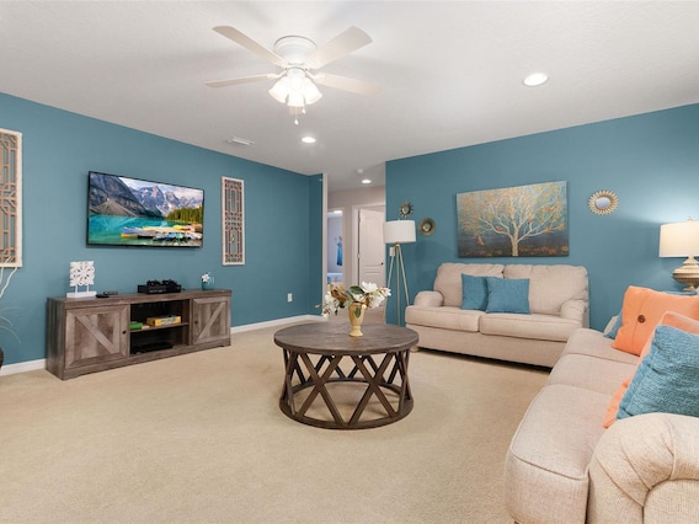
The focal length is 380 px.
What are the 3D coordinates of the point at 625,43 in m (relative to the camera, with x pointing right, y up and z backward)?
(1.78, 1.41, -2.53)

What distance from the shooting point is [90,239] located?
368 centimetres

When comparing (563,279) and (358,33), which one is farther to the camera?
(563,279)

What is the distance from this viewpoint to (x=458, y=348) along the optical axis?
3.93m

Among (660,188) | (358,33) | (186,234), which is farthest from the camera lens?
(186,234)

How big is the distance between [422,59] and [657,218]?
9.23ft

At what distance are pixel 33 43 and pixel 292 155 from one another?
301cm

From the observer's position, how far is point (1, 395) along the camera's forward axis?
8.85ft

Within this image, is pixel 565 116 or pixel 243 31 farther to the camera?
pixel 565 116

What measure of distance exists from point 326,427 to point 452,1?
249cm

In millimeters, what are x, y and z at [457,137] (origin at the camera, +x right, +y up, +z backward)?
(1226, 1432, -4423)

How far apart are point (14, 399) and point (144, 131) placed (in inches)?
112

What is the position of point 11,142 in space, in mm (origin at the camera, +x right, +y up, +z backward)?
(-2935, 1041, -3206)

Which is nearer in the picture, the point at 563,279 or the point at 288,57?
the point at 288,57

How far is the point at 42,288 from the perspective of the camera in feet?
11.2

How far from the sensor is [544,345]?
3467mm

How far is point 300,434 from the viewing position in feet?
7.08

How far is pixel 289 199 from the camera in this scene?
19.7ft

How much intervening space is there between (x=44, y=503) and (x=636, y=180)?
4.99 m

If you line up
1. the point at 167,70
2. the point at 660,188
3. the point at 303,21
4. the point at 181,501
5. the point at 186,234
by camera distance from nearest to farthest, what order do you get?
the point at 181,501 → the point at 303,21 → the point at 167,70 → the point at 660,188 → the point at 186,234

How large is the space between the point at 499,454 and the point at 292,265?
450 centimetres

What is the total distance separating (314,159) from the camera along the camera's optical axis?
533cm

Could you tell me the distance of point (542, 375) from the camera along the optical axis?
3.41 metres
